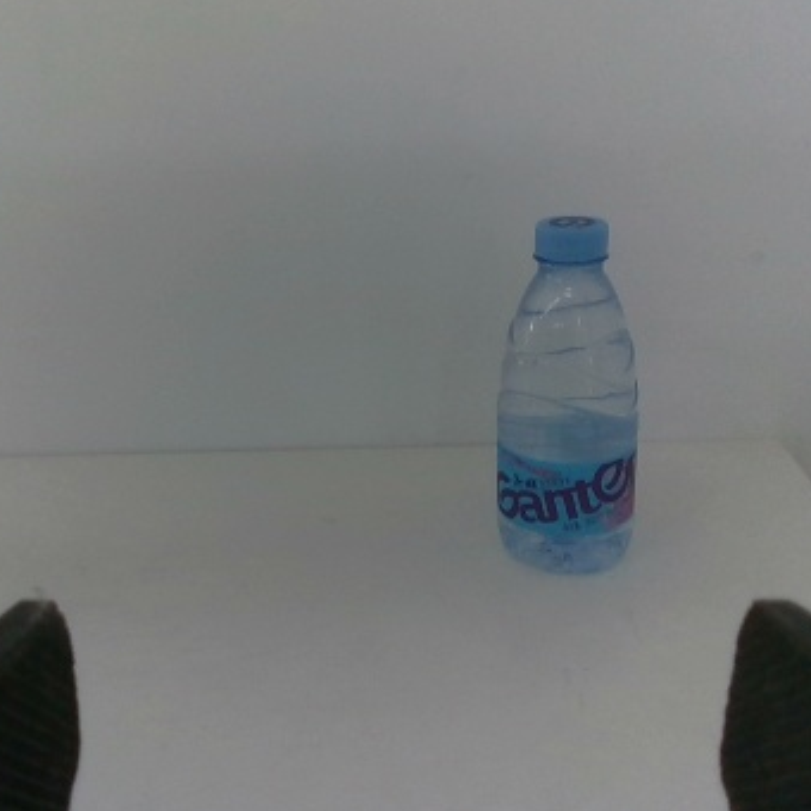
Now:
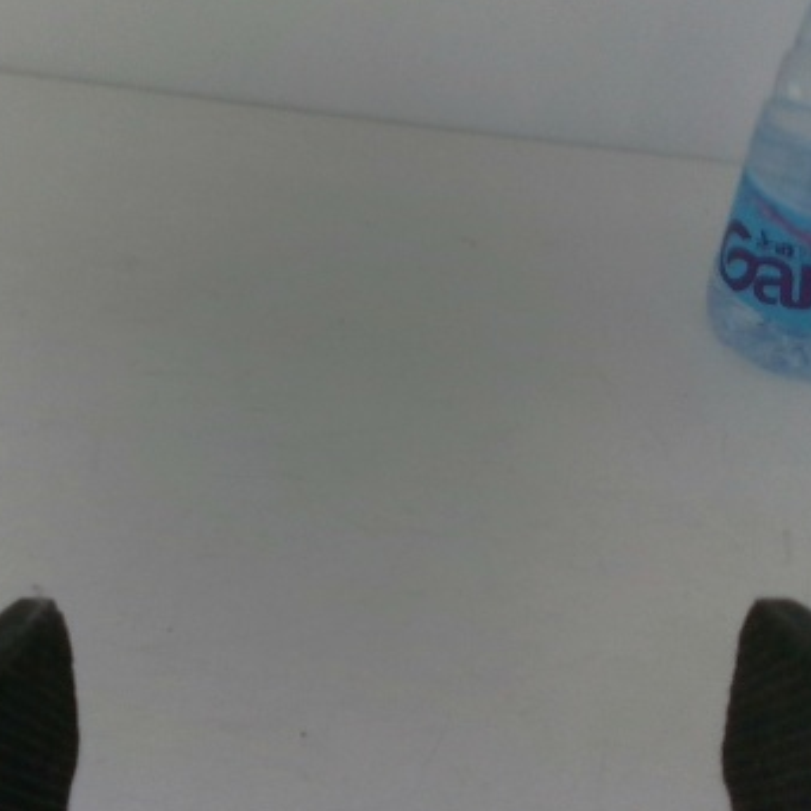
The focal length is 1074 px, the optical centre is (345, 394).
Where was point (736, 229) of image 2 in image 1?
[501, 478]
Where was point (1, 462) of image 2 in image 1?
hidden
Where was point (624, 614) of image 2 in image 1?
[464, 740]
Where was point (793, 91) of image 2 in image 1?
[511, 386]
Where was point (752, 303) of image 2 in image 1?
[525, 525]
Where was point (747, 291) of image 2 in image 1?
[517, 516]
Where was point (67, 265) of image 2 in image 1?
[32, 579]
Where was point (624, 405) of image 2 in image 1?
[452, 609]
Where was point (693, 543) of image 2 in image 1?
[507, 689]
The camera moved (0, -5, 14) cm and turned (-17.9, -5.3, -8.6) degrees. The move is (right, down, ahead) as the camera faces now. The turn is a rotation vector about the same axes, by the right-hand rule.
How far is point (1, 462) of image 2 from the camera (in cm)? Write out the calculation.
Same point in image 1: hidden, so can't triangulate
Depth: about 31.7 cm
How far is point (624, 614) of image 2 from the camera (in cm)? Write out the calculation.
Same point in image 1: (464, 740)
Lens distortion: small
Corrected for the turn = (464, 740) rotated by (17.9, 5.3, 8.6) degrees = (531, 417)
Disparity in y = 417 - 614 = -197 px
Pixels from centre = 417 - 394 = 23 px
Depth = (focal length * move down - pixels from centre * move ahead) / disparity = (1074 * (-5) - 23 * 14) / (-197) = (-5370 - 322) / (-197) = -5692 / (-197) = 28.9 cm
